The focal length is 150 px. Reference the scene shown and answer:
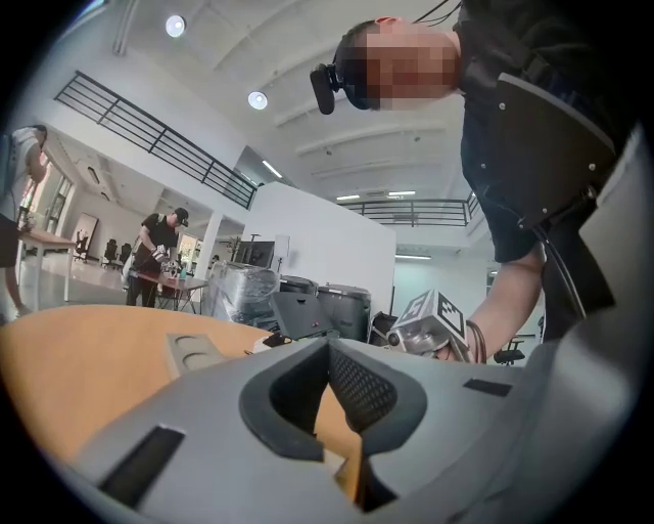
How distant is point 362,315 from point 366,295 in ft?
0.849

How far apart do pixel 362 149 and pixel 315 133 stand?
2.101 m

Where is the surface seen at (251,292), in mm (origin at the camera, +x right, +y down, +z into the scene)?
(-741, 336, 1426)

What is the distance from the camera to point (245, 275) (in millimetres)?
1422

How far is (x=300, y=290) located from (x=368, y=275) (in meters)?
1.318

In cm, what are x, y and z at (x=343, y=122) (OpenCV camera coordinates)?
(66.4, -519.4, 473.3)

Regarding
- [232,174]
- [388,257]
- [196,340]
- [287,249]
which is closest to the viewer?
[196,340]

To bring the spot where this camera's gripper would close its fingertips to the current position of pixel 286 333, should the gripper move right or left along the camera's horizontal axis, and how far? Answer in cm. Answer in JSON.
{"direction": "left", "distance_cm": 26.9}

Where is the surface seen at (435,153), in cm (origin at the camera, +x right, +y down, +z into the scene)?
(442.1, -426.5, 473.0)

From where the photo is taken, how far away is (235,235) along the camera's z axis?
7.893m

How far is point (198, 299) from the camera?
11.963ft

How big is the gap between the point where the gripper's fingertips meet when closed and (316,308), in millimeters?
1366

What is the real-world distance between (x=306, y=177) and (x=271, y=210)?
13.485 feet

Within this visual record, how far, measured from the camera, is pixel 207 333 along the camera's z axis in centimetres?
58.4

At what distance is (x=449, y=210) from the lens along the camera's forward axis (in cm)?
422.2

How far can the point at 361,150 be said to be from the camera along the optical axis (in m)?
5.754

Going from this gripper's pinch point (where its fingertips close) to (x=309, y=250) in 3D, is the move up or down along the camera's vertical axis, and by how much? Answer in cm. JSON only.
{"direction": "up", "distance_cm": 24.0}

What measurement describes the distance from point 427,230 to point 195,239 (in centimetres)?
1203.0

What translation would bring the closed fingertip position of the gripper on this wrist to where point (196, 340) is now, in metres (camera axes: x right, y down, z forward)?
(-0.408, 0.200, 0.248)

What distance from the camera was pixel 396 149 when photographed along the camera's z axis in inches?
206.74

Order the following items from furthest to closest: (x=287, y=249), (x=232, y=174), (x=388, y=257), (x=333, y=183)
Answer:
(x=333, y=183), (x=232, y=174), (x=287, y=249), (x=388, y=257)

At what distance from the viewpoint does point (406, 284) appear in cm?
520.6

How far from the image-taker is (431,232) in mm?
3879

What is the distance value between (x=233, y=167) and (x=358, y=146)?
16.260 ft

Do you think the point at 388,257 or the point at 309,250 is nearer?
the point at 388,257

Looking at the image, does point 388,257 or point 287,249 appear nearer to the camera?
point 388,257

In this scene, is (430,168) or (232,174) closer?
(232,174)
